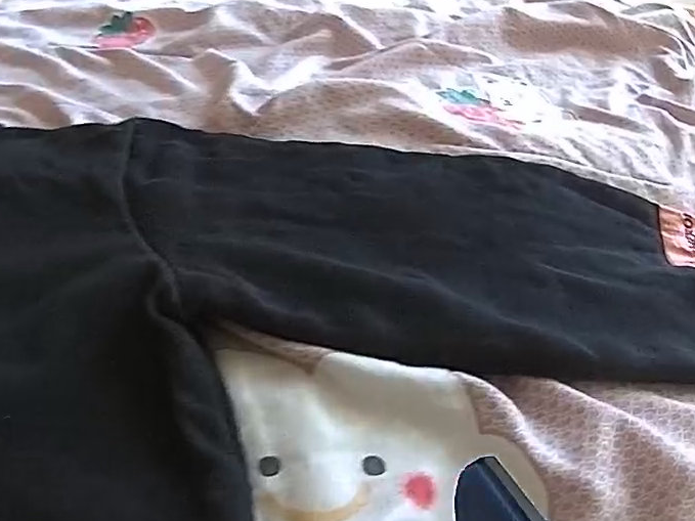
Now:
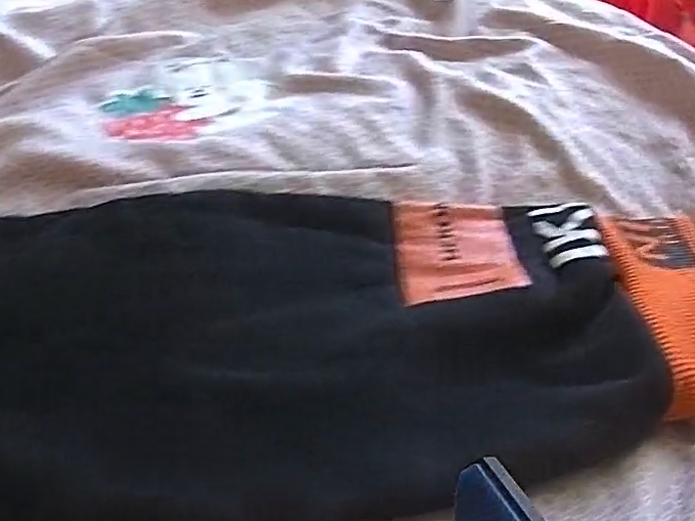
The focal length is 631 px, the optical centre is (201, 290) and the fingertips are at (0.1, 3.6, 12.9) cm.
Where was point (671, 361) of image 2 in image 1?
out of view
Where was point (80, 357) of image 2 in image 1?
[466, 245]
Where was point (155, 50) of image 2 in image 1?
[470, 62]
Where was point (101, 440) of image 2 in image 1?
[492, 294]
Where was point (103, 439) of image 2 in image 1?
[494, 294]
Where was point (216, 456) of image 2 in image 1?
[569, 317]
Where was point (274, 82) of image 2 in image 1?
[565, 108]
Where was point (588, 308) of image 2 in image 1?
out of view
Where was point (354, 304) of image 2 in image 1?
[637, 257]
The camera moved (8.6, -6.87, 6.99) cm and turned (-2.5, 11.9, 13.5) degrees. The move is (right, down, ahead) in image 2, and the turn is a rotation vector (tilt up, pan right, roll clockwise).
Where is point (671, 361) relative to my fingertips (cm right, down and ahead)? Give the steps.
Same point in image 1: out of view, so can't triangulate
Depth ≈ 14.4 cm
Right of the camera ≈ 13.6 cm
Down from the camera ≈ 2.1 cm
From the fingertips = (right, down, depth) - fingertips = (13.6, 2.1, 14.4) - (0.1, 3.6, 12.9) = (13.5, -1.5, 1.5) cm
Between the fingers? no
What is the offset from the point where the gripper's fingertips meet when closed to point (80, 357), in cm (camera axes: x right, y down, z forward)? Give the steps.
Same point in image 1: (466, 245)
Lens distortion: too large to triangulate
Depth ≈ 18.9 cm
Right of the camera = (x - centre x) * depth / focal length = (80 - 201) * 18.9 / 631 = -3.6 cm
Down from the camera = (y - centre y) * depth / focal length = (357 - 290) * 18.9 / 631 = 2.0 cm
From the fingertips = (right, down, depth) - fingertips = (-3.6, 2.0, 18.9) - (0.1, 3.6, 12.9) = (-3.7, -1.6, 6.0) cm
Between the fingers? no
